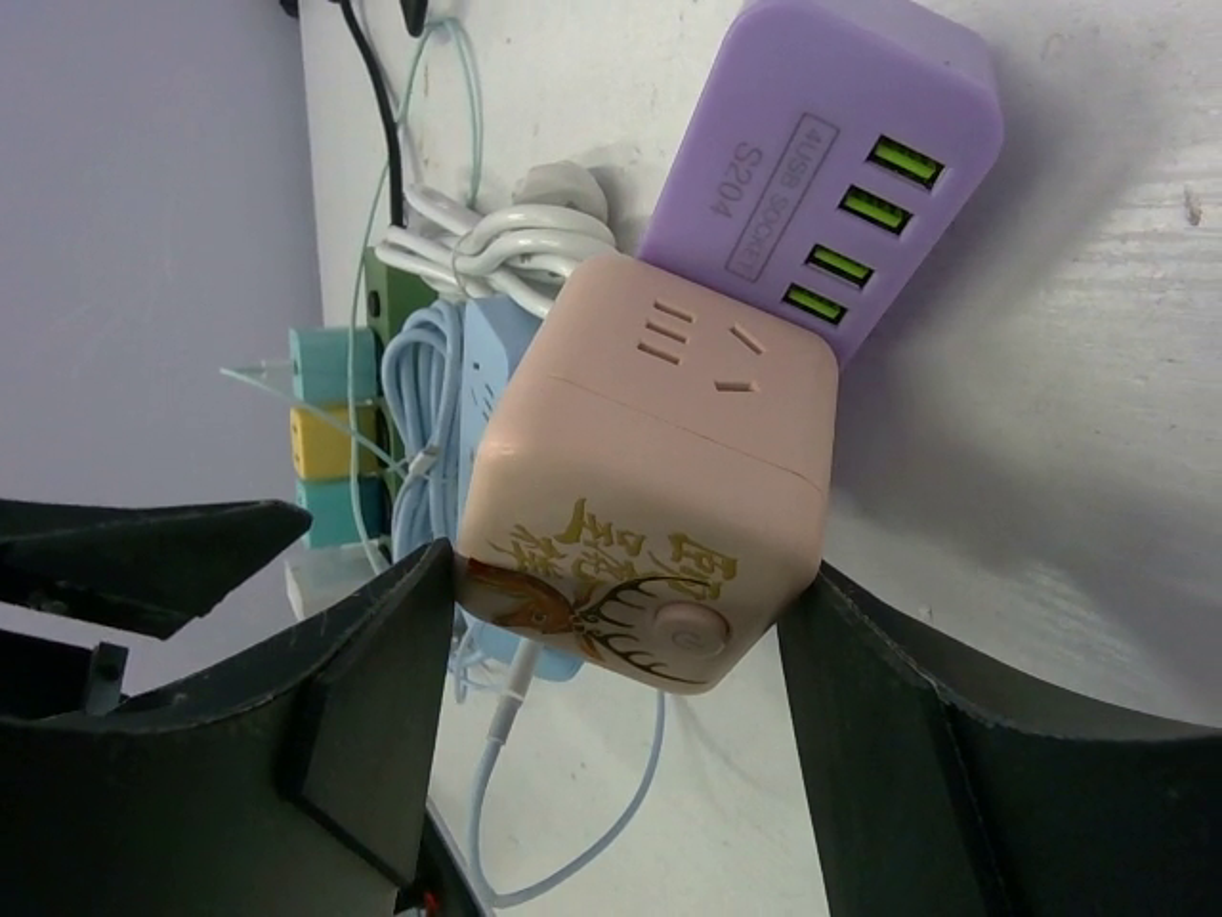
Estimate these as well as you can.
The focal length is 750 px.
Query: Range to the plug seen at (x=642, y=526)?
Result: 4.6 in
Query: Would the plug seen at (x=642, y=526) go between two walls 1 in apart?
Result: no
